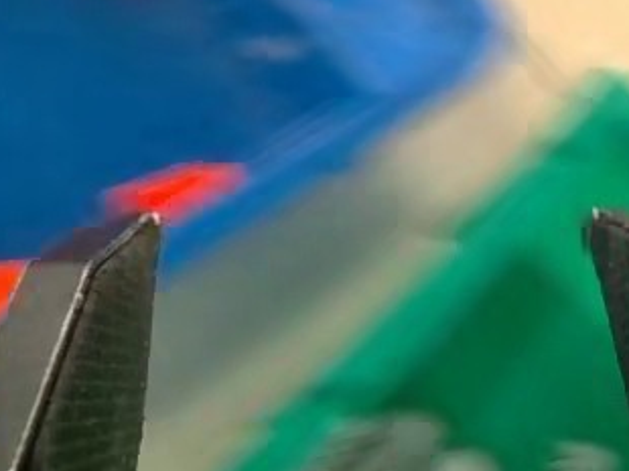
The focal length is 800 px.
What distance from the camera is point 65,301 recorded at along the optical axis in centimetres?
7.1

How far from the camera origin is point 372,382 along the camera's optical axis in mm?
177

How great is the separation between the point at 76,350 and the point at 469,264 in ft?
0.452

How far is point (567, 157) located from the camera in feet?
0.676

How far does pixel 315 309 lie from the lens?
22.5 centimetres

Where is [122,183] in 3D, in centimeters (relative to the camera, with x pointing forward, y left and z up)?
(21.9, 5.3, 1.4)

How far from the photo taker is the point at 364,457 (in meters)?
0.205

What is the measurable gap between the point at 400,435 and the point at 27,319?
0.508 feet

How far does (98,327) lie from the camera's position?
0.240 ft

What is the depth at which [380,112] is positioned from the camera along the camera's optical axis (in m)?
0.209

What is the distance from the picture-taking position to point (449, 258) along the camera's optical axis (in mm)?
192

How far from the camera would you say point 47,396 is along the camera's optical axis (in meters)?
0.062

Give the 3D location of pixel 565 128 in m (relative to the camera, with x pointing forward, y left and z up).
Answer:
(0.205, -0.063, 0.027)

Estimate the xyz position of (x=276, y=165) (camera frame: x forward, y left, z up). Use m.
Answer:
(0.190, 0.009, 0.017)
